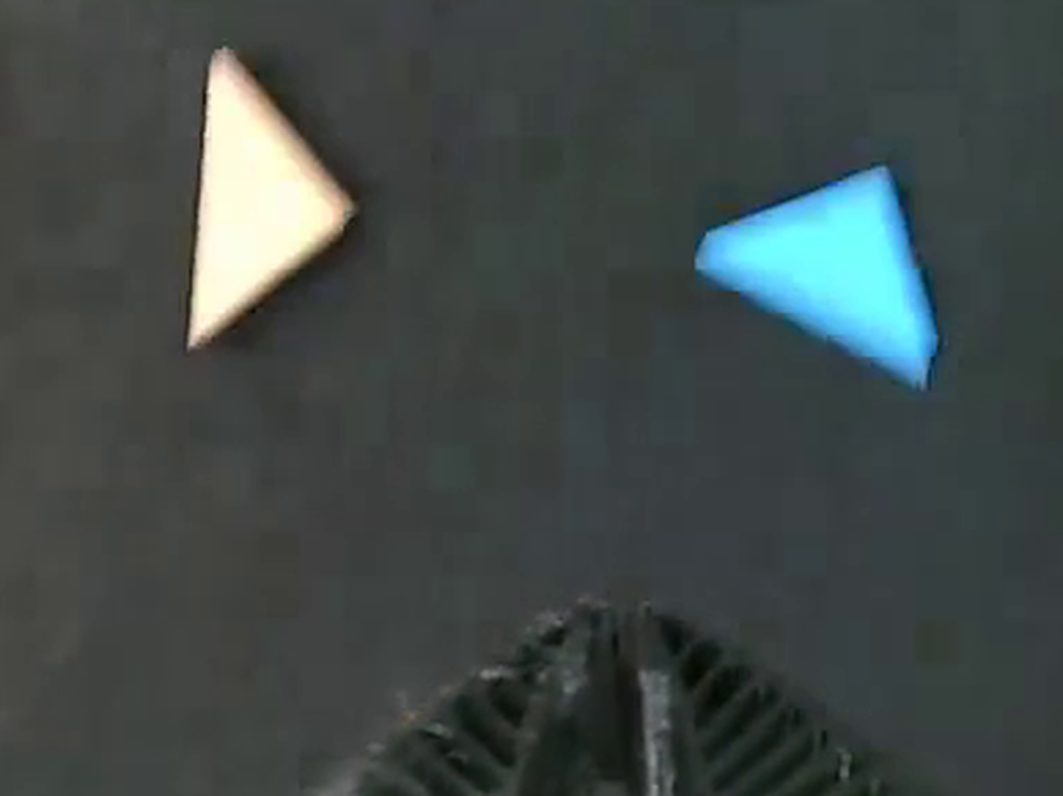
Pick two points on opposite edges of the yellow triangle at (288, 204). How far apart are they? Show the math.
Physical size ≈ 2.7 cm
Edges: (201, 198), (352, 210)
Size in pixels = sqrt((352 - 201)^2 + (210 - 198)^2) = 151 px
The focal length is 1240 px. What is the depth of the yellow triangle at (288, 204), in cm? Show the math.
Depth = focal length * physical size / size in pixels = 1240 * 2.7 / 151 = 22.2 cm
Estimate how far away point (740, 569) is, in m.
0.246
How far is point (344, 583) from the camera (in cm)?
24.2
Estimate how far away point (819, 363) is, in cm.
24.3
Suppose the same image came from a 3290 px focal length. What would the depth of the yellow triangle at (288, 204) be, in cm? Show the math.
Depth = focal length * physical size / size in pixels = 3290 * 2.7 / 151 = 58.8 cm
